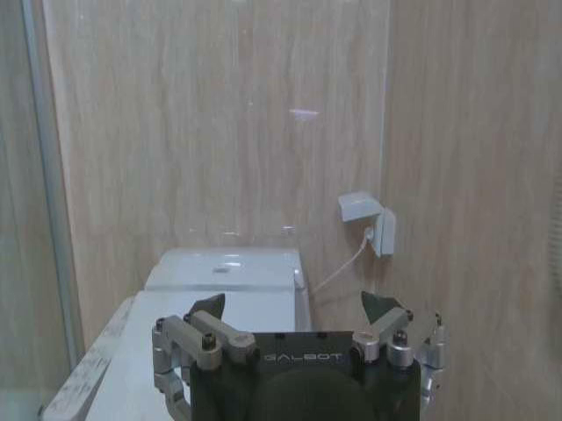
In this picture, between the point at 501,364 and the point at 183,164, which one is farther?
the point at 183,164

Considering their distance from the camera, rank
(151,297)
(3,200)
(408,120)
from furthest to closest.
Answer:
(3,200) > (408,120) > (151,297)

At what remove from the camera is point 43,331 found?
888 millimetres

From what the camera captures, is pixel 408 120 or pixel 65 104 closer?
pixel 408 120

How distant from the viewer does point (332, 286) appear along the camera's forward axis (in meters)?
0.987

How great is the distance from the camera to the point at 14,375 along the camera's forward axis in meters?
0.800

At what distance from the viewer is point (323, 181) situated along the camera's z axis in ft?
3.035

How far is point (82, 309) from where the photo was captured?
39.62 inches

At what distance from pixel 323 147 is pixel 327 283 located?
1.141 ft

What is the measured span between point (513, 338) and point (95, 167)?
3.595ft

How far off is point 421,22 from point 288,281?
557 millimetres

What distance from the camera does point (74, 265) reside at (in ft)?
3.170

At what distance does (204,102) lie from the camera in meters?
0.881

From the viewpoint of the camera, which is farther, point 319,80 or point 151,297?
point 319,80

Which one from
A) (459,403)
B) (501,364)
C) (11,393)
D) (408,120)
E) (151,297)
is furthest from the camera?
(11,393)

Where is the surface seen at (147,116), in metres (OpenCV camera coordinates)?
(-0.426, -0.234, 0.888)

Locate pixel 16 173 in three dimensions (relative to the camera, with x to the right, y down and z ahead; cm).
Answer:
(-84.4, -10.0, 88.8)

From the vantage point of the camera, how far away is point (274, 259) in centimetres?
78.8

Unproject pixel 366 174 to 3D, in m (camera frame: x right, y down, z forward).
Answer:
(0.268, -0.099, 0.922)

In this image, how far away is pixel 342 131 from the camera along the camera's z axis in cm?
89.8

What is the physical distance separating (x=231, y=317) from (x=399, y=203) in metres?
0.496

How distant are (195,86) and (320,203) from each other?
48.0cm

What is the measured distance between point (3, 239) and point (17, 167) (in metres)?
0.172
